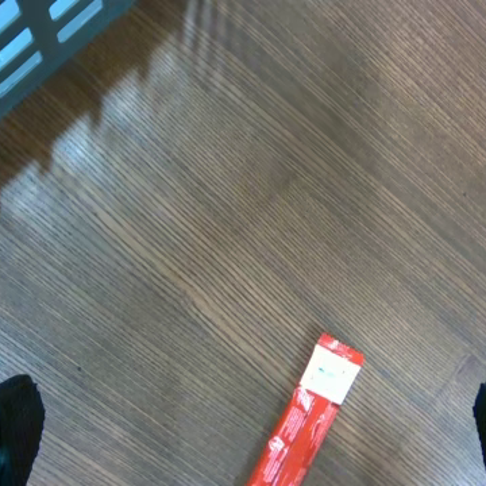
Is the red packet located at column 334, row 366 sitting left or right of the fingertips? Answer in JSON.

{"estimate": "right"}

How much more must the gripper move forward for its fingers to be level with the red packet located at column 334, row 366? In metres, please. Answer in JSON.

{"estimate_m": 0.127}

